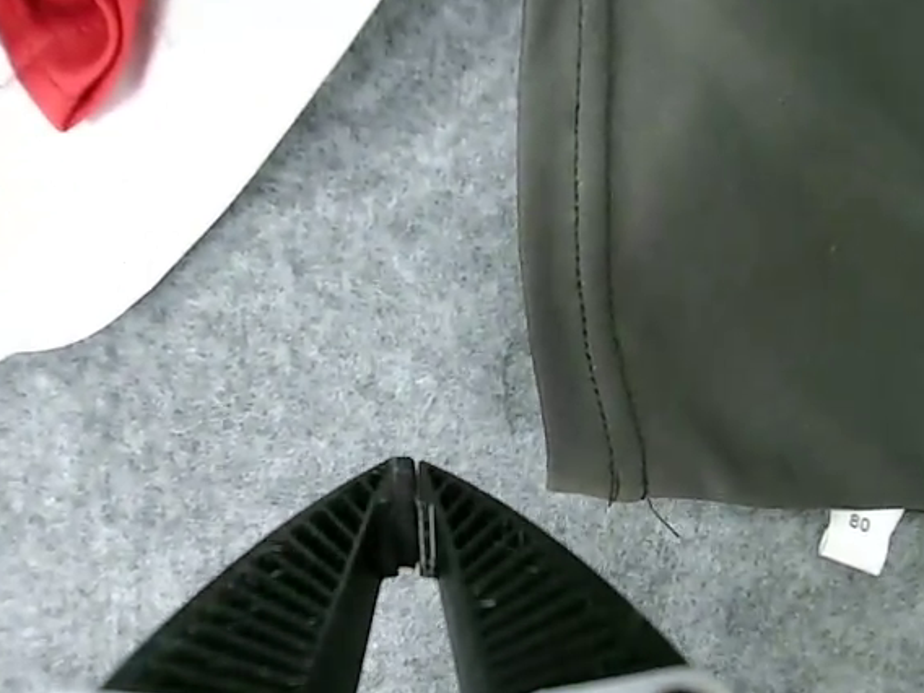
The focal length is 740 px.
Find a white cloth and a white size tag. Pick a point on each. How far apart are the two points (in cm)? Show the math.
White cloth: at (91, 222), depth ~ 15.3 cm
White size tag: at (854, 539), depth ~ 16.9 cm
Gap in the image plane ~ 17.9 cm
Depth gap = 16.9 - 15.3 = 1.6 cm
Total distance = sqrt(gap in the image plane**2 + depth gap**2) = sqrt(17.9**2 + 1.6**2) = 18.0 cm
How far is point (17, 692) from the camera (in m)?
0.182
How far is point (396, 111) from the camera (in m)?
0.153
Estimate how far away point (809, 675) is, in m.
0.178
